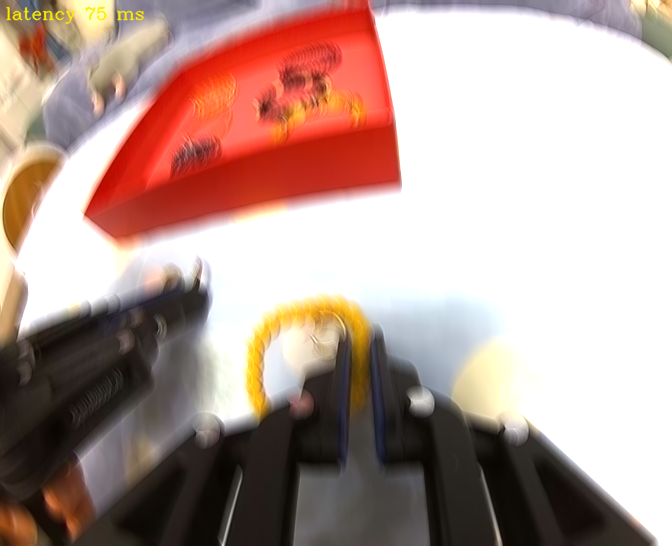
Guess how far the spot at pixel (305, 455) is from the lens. 6.4 cm
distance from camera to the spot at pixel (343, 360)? 10.1 cm
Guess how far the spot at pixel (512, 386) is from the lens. 10.5 cm
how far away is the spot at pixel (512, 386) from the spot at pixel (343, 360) 7.3 cm
